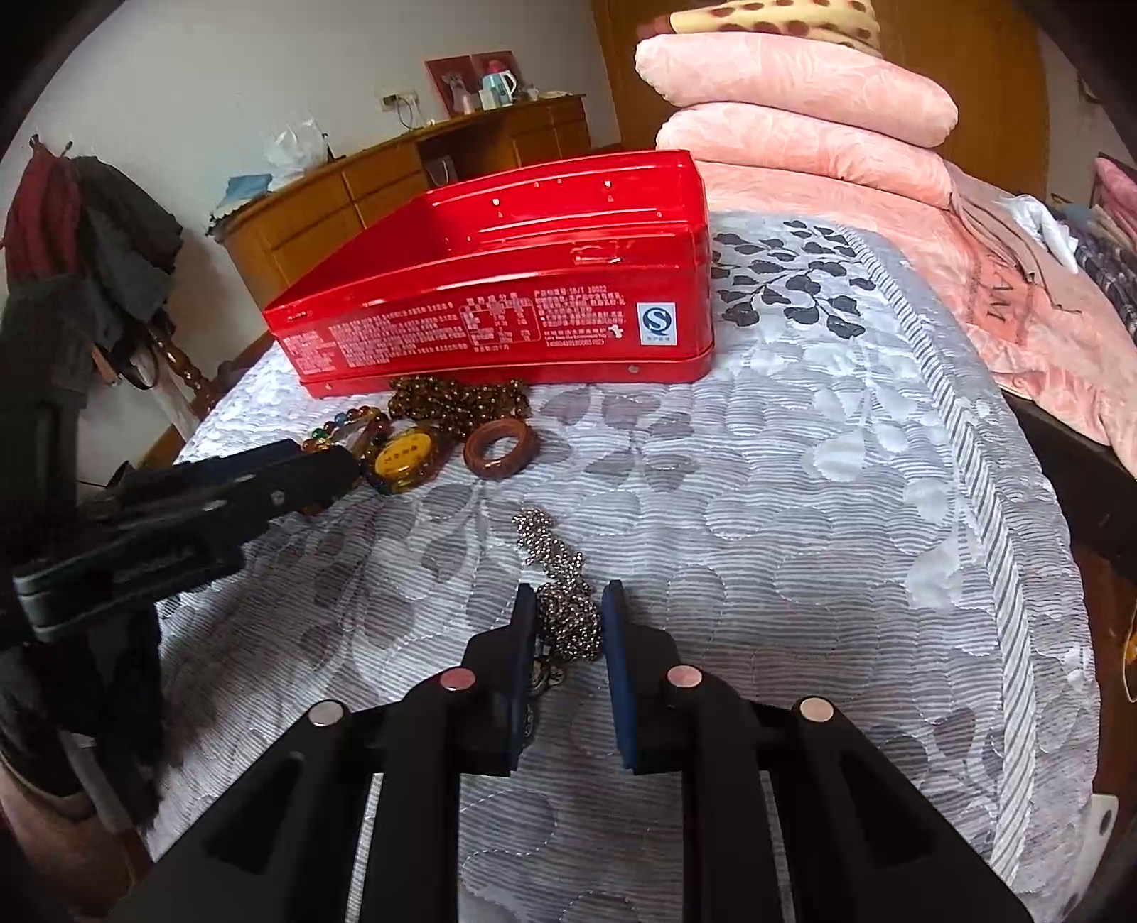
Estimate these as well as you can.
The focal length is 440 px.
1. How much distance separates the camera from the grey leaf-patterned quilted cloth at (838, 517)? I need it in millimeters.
126 mm.
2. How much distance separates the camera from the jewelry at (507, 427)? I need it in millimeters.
177 mm.
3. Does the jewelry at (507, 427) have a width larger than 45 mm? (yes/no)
No.
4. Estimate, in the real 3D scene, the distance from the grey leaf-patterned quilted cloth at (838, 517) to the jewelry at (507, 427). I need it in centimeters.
13 cm.
